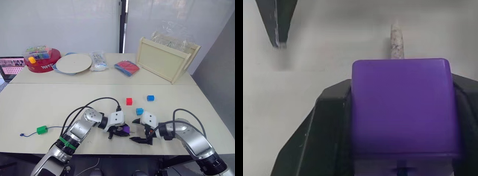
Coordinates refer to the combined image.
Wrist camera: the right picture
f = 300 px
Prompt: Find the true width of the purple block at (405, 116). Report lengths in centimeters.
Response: 2.7 cm, roughly.

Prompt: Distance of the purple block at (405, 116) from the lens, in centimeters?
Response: I'd say 7.6 cm.

